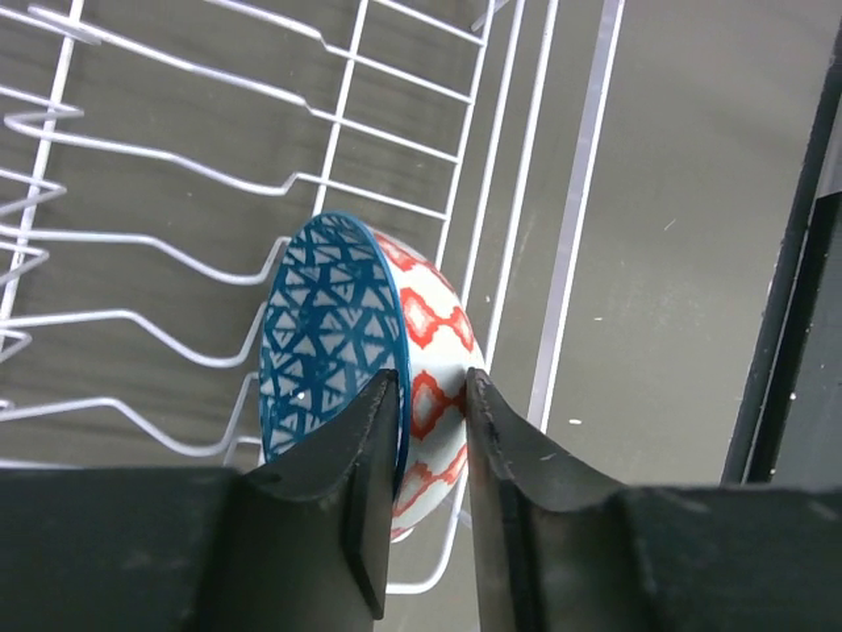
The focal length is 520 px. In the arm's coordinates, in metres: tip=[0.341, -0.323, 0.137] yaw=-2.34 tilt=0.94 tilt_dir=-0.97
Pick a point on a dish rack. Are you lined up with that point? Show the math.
Dish rack: pixel (40, 115)
Going straight down, the gripper lands at: (430, 383)
Error right in the picture: about -0.143 m
Error up in the picture: about 0.106 m
Picture right, in the arm's axes = (cos(yaw), sin(yaw)) = (cos(-2.34), sin(-2.34)) = (-0.696, -0.718)
Picture up, in the arm's axes = (-sin(yaw), cos(yaw)) = (0.718, -0.696)
Move = error right * picture right + error up * picture up = -0.143 * (-0.696, -0.718) + 0.106 * (0.718, -0.696) = (0.176, 0.029) m
New position = tip + move = (0.341, -0.323) + (0.176, 0.029) = (0.517, -0.294) m
Length of the move = sqrt(0.176^2 + 0.029^2) = 0.178 m
Lined up (within 0.02 m)? 0.178 >= 0.02, so no
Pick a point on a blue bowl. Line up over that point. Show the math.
Blue bowl: pixel (334, 329)
Going straight down, the gripper lands at: (430, 383)
Error right in the picture: about -0.023 m
Error up in the picture: about 0.017 m
Picture right, in the arm's axes = (cos(yaw), sin(yaw)) = (cos(-2.34), sin(-2.34)) = (-0.696, -0.718)
Picture up, in the arm's axes = (-sin(yaw), cos(yaw)) = (0.718, -0.696)
Move = error right * picture right + error up * picture up = -0.023 * (-0.696, -0.718) + 0.017 * (0.718, -0.696) = (0.028, 0.005) m
New position = tip + move = (0.341, -0.323) + (0.028, 0.005) = (0.369, -0.318) m
Length of the move = sqrt(0.028^2 + 0.005^2) = 0.028 m
Lined up already (within 0.02 m)? 0.028 >= 0.02, so no
